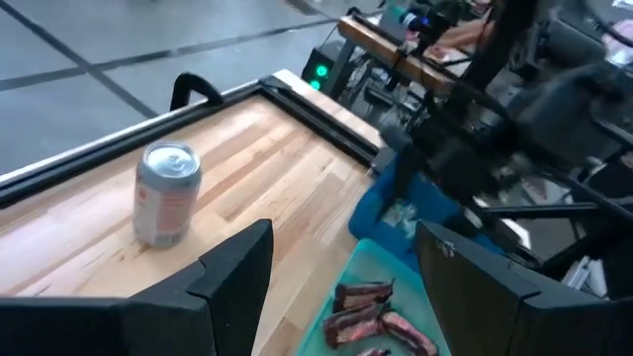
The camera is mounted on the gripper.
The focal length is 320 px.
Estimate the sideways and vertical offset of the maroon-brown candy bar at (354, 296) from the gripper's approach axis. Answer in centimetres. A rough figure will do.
4 to the right, then 23 down
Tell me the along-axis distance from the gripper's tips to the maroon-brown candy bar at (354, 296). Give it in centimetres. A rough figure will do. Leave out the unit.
25
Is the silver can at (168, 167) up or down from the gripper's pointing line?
down
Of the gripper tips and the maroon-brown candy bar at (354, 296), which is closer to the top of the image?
The gripper tips.
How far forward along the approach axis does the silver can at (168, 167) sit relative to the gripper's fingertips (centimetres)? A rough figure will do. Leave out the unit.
21
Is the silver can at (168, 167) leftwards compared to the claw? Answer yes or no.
Yes.
